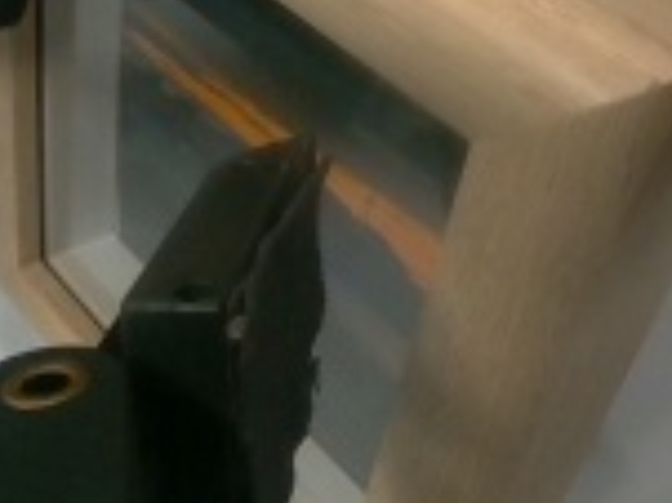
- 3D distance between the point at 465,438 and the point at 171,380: 3.2 cm
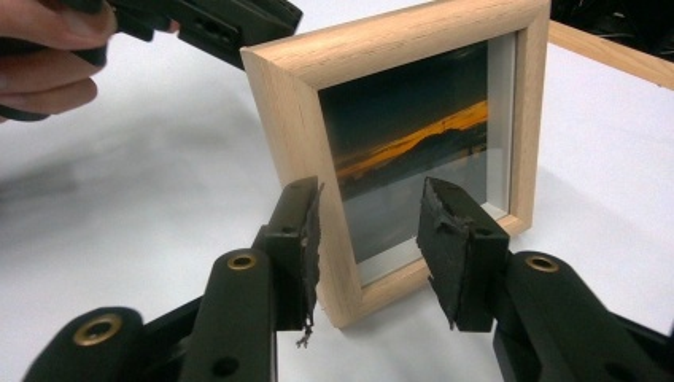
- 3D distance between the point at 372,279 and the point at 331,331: 3.6 cm
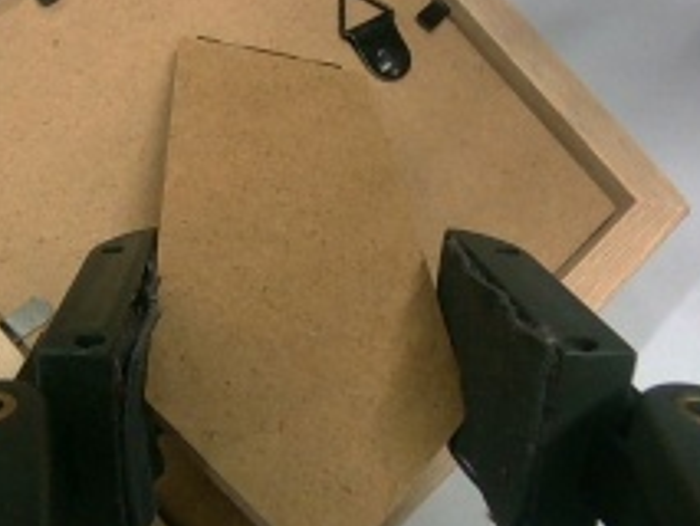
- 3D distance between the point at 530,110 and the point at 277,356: 8.2 cm
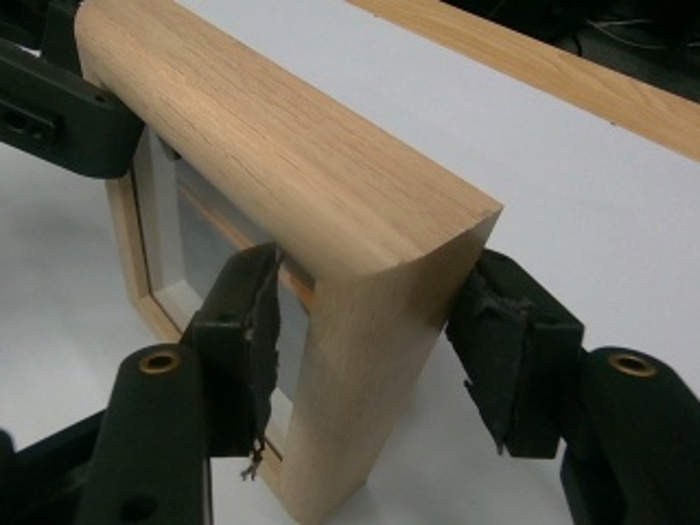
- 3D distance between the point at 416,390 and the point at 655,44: 183.6 cm
